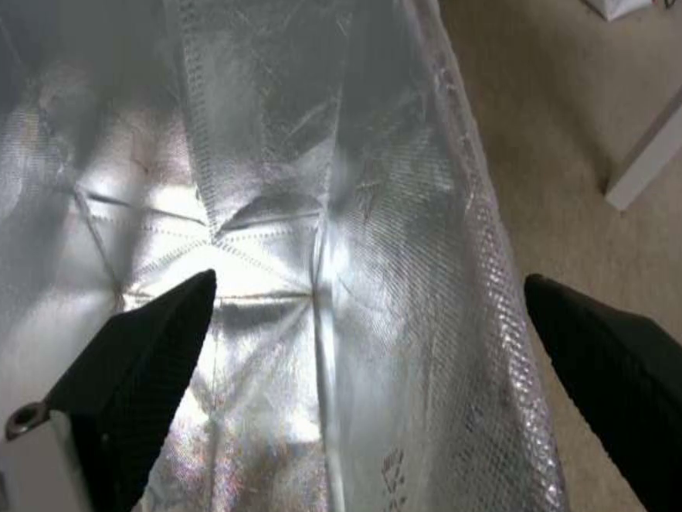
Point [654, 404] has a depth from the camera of 7 centimeters.
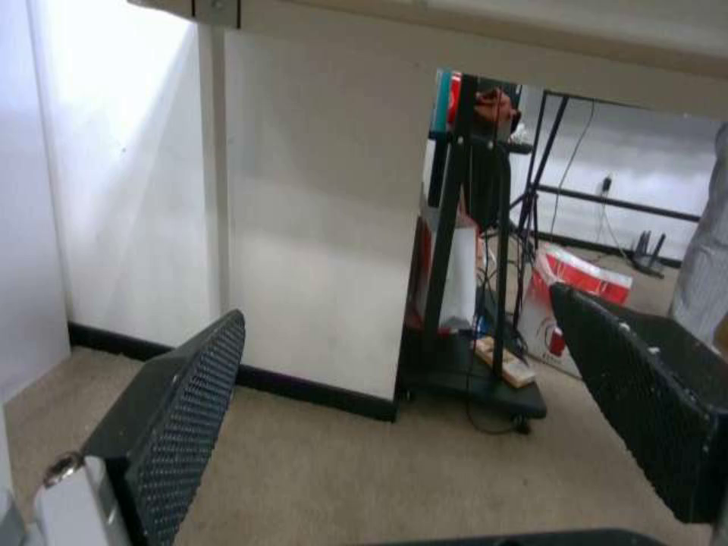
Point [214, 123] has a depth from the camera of 81 centimeters.
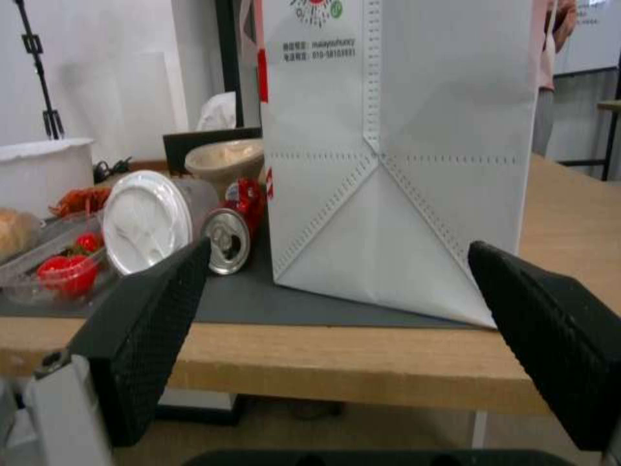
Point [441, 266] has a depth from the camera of 23 centimeters.
